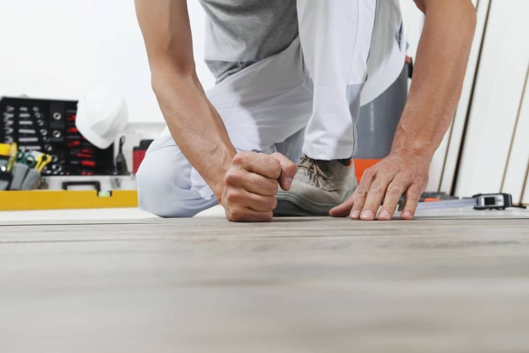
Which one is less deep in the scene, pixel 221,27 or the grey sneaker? The grey sneaker.
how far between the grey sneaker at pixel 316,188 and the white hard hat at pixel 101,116 About 177.2 cm.
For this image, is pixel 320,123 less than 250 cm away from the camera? Yes.
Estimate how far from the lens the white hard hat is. About 264.4 cm.
